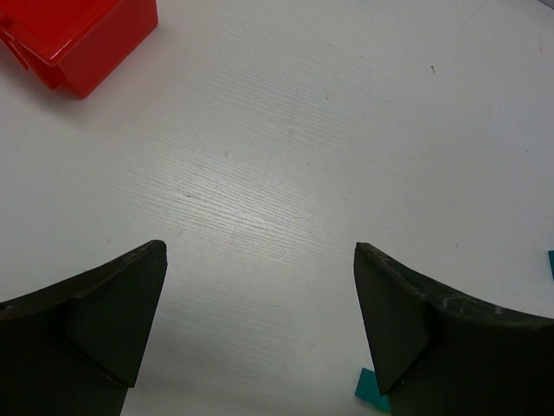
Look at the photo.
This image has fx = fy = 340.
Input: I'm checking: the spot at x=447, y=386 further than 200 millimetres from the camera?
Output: no
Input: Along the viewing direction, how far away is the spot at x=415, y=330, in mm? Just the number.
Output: 84
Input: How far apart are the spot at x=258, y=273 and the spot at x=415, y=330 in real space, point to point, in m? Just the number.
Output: 0.22
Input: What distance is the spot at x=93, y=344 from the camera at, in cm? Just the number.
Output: 9
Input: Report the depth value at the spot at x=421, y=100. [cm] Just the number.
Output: 37
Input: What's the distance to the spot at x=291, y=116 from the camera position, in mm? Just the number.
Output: 332
